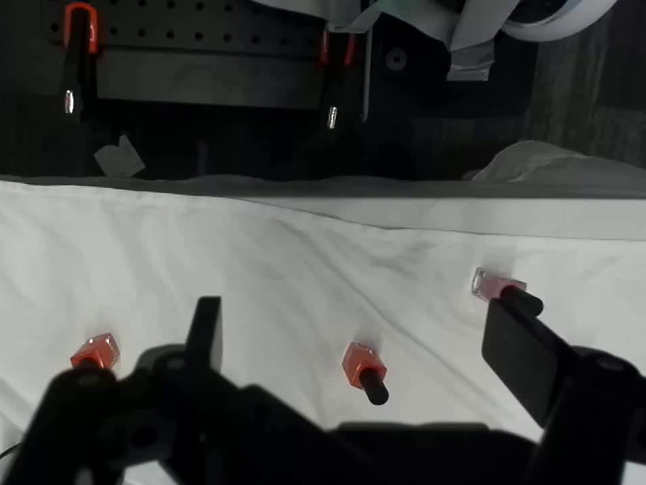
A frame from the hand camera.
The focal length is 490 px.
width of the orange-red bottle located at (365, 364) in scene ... 3.6 cm.
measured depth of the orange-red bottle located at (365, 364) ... 45.6 cm.
